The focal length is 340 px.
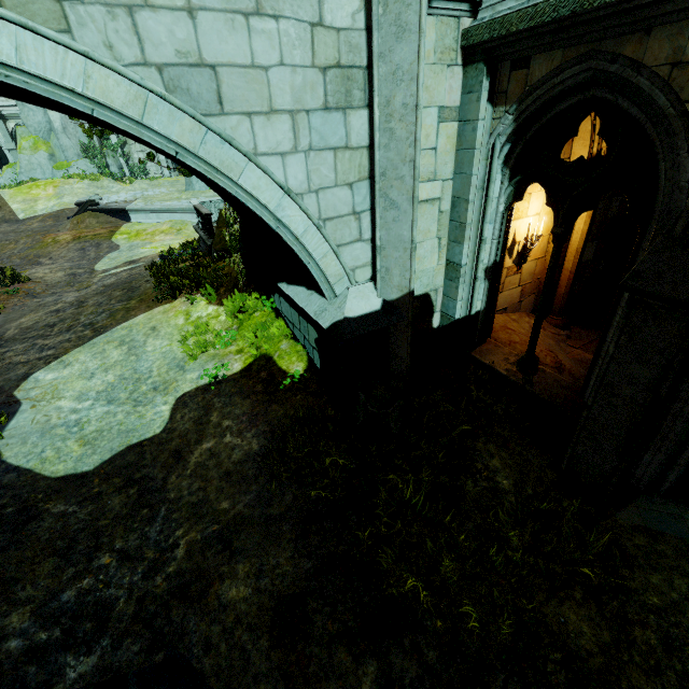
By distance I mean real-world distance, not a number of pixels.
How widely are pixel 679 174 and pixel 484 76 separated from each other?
257 cm

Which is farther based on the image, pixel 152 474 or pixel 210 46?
pixel 152 474

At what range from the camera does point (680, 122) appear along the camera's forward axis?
3.13 metres

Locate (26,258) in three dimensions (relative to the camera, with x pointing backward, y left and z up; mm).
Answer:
(-17297, 15973, 4297)

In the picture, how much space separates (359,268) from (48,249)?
20.3m

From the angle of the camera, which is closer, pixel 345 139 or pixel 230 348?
pixel 345 139

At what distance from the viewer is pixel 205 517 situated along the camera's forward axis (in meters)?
4.89

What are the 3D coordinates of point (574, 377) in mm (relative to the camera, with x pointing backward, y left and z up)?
(-6285, -4193, -599)

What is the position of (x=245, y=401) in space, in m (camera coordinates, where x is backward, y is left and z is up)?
(-6.45, 1.84, -1.06)

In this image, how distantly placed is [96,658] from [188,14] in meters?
6.71

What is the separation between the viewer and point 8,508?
16.4ft

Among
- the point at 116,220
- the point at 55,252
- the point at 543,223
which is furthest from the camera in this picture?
the point at 116,220

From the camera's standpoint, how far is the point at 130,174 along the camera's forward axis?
109 feet

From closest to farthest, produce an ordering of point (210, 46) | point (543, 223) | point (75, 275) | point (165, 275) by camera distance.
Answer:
point (210, 46), point (543, 223), point (165, 275), point (75, 275)

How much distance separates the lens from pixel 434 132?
4.86 metres

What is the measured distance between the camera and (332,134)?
14.6ft

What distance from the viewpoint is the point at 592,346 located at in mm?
7328

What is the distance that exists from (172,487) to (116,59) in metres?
5.34

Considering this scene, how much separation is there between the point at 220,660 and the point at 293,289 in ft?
17.5

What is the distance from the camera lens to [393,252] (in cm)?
512

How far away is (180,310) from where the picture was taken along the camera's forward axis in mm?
9141

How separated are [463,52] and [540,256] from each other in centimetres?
427
